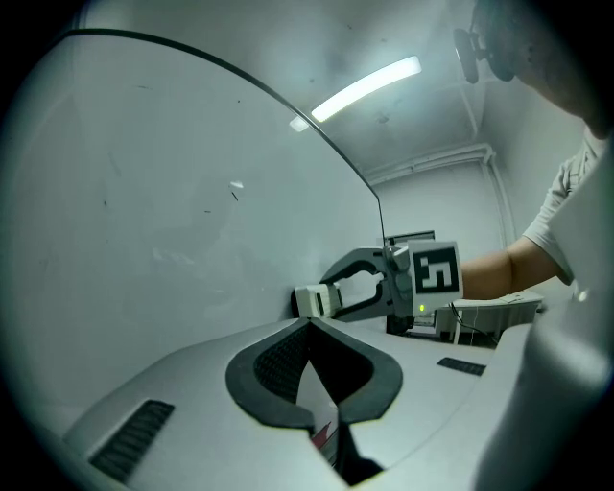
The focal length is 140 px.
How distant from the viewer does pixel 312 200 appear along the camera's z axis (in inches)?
10.48

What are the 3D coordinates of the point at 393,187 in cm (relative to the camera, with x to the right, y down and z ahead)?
(156.0, -105.3, 227.2)

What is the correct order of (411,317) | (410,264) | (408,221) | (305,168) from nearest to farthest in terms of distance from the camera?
(410,264) → (305,168) → (411,317) → (408,221)

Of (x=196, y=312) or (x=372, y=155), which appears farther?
(x=372, y=155)

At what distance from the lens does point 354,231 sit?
408 mm

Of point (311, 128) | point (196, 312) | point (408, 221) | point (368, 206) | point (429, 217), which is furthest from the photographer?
point (408, 221)

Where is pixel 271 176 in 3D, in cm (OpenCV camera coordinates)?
(-5.2, -10.0, 19.5)

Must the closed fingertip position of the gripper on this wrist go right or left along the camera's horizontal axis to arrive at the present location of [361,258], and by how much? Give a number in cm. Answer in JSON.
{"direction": "right", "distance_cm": 7.6}

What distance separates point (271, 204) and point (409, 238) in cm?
274.4

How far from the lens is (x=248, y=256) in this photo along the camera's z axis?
0.521 feet

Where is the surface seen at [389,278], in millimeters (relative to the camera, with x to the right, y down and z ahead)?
(119, 47, 189)

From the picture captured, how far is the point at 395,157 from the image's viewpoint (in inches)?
73.31

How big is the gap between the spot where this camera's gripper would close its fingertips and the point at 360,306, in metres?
0.124

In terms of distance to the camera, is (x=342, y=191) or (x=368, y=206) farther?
(x=368, y=206)

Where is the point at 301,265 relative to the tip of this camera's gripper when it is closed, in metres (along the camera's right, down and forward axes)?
(-0.016, -0.023, 0.114)

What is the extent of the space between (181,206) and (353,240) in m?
0.378

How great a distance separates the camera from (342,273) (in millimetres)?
230

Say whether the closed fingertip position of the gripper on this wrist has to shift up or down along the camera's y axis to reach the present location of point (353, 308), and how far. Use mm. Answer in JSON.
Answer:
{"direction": "down", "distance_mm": 42}

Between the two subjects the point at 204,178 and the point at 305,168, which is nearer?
the point at 204,178

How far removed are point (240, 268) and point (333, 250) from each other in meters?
0.201

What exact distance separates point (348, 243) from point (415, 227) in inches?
96.95

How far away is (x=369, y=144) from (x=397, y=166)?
0.611 metres

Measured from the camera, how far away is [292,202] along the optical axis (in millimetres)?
223

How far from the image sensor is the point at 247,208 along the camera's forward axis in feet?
0.536

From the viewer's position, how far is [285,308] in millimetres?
188

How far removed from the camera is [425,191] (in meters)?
1.921

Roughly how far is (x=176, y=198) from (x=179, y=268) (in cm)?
6.4
